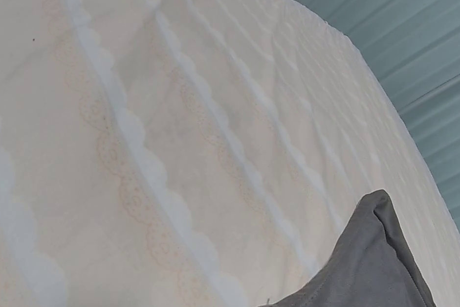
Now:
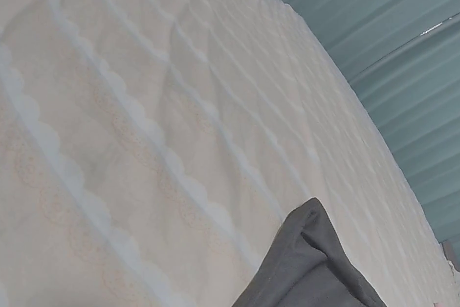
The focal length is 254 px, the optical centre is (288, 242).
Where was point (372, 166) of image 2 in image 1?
[419, 186]
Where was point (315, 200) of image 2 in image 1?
[383, 191]
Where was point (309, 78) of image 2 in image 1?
[367, 101]
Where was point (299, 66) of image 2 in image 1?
[360, 90]
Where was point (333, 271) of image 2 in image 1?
[395, 252]
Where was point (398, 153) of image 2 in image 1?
[440, 184]
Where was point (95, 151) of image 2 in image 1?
[234, 106]
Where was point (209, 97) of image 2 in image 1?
[302, 96]
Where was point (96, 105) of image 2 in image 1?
[232, 77]
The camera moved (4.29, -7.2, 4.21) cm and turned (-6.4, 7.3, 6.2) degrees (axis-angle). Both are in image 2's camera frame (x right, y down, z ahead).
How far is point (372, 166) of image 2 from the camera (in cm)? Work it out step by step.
In image 1: (419, 186)
Lens distortion: too large to triangulate
Depth by eye ≈ 68.7 cm
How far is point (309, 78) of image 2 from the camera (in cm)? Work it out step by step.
In image 1: (367, 101)
Lens distortion: too large to triangulate
Depth by eye ≈ 56.6 cm
